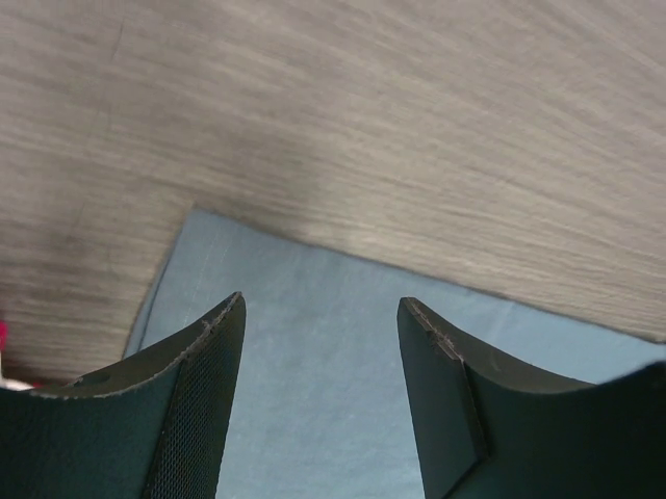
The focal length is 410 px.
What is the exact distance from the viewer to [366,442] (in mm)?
236

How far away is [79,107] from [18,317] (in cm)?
8.6

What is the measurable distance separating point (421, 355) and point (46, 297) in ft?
0.486

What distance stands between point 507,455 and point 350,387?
0.167 m

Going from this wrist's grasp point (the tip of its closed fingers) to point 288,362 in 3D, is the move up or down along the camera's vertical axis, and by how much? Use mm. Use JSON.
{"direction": "down", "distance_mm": 38}

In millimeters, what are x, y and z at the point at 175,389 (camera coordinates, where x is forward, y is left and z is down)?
(78, 31, 27)

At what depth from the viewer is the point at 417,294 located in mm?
224

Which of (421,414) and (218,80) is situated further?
(218,80)

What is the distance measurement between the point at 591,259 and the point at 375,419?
174 mm

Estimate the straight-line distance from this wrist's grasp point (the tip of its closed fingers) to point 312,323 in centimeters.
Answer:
6.0

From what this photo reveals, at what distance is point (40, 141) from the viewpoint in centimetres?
14.9

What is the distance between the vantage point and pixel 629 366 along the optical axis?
0.308 meters

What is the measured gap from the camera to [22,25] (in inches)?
5.50

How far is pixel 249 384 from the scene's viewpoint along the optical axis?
20.2 centimetres

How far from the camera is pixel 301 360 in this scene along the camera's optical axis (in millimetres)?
209

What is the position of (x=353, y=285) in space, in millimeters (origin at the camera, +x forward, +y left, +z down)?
(208, -10, 17)

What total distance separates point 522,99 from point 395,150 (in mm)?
80

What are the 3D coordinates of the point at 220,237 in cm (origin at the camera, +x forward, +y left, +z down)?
(18.0, 5.0, -0.6)

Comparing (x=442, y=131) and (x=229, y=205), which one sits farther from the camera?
(x=442, y=131)

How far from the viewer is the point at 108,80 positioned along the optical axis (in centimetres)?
15.2

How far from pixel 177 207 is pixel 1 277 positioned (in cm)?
7.0

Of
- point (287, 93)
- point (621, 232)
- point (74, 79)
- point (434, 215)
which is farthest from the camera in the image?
point (621, 232)

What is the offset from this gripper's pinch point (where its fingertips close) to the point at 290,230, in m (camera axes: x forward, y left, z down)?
(0.041, 0.017, -0.028)

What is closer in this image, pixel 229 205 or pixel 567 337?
pixel 229 205

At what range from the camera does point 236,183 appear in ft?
0.581

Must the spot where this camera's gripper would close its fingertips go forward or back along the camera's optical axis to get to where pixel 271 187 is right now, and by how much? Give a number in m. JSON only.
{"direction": "forward", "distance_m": 0.033}

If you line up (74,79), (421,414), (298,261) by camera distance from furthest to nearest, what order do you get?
(298,261) > (74,79) > (421,414)
